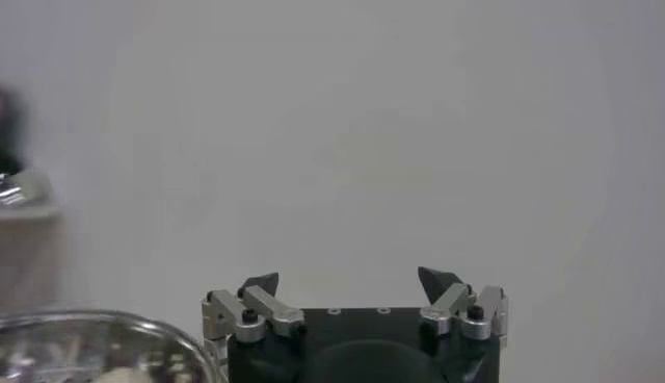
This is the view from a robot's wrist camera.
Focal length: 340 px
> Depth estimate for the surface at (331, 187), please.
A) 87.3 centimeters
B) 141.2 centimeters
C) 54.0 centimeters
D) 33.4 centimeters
C
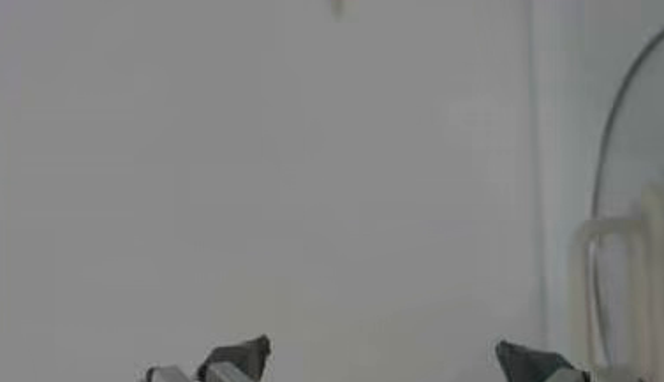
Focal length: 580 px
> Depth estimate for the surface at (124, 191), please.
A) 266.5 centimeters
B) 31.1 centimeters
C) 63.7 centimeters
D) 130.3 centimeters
C
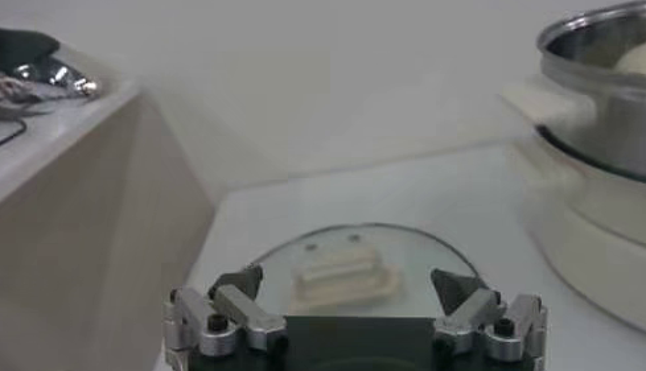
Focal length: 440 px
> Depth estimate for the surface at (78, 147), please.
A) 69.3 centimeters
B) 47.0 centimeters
A
